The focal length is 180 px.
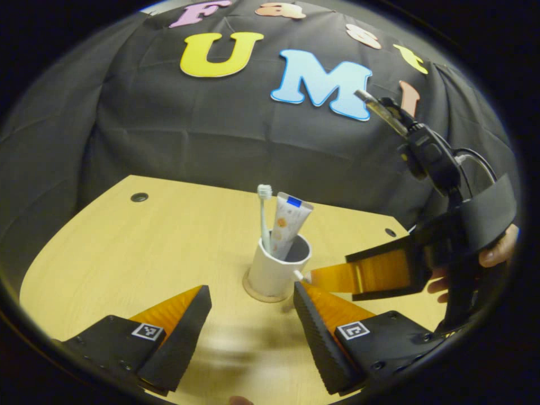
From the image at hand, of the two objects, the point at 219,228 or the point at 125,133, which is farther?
the point at 125,133

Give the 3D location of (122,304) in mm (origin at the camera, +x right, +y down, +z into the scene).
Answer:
(-231, 188, 164)

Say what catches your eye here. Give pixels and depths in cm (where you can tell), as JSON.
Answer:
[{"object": "round coaster", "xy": [253, 293], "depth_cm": 27.9}, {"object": "toothbrush", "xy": [263, 216]}, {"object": "tabletop", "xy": [129, 253], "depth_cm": 26.4}, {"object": "toothpaste", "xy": [285, 222], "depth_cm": 25.4}]

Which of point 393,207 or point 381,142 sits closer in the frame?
point 381,142

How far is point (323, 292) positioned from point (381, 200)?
887 mm

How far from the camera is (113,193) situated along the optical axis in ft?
1.372

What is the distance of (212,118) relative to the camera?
0.647 m

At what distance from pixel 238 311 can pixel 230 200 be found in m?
0.407

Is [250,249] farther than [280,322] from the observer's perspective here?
Yes

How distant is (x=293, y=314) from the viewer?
25.4 cm

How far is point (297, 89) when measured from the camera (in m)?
0.599

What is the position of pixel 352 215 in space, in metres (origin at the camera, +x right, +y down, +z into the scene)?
(0.350, 0.059, 0.691)

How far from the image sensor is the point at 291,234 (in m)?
0.261

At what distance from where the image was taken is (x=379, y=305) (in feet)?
0.916

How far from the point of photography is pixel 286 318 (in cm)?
24.2

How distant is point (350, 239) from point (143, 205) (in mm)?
639

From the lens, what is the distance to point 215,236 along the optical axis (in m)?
0.398

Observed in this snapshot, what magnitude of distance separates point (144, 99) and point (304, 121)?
753 mm
